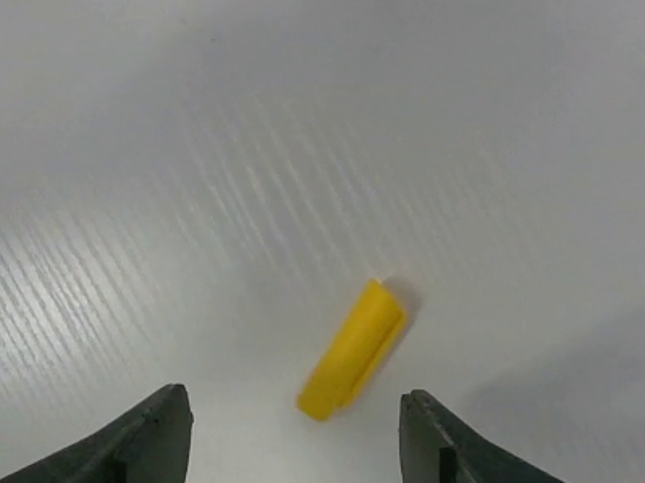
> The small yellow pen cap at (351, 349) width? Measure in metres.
0.014 metres
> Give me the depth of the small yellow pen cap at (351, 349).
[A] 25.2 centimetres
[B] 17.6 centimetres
[B]
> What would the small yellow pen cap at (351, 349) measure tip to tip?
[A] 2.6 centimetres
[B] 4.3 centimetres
[B]
